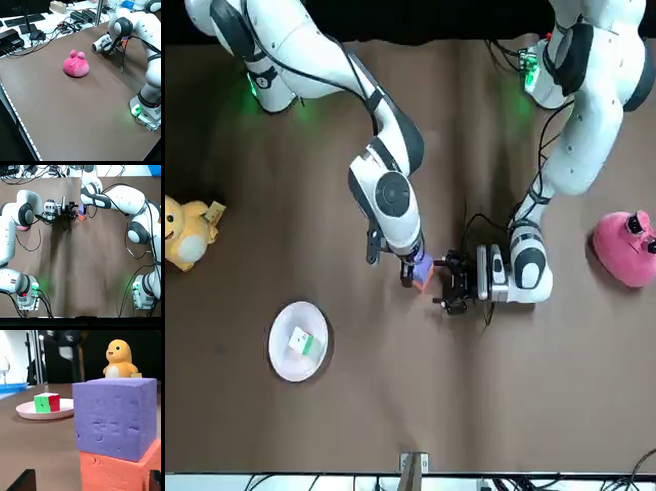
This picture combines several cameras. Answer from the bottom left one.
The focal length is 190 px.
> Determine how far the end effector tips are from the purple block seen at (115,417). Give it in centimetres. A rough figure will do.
5 centimetres
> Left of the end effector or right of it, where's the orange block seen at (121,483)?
Right
